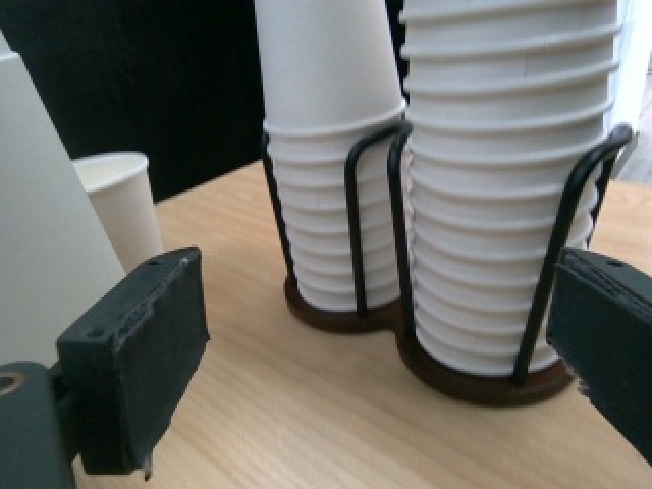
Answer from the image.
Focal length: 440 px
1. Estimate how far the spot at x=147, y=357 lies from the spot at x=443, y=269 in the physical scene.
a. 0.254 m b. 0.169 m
b
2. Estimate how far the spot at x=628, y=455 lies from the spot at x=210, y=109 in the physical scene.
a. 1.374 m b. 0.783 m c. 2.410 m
a
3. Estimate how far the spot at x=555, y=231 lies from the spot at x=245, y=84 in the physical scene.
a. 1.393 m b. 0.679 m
a
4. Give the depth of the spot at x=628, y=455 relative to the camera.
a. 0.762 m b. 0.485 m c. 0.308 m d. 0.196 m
d
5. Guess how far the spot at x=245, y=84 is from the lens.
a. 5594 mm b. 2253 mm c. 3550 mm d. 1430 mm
d
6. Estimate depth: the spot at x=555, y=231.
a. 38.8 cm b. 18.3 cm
b
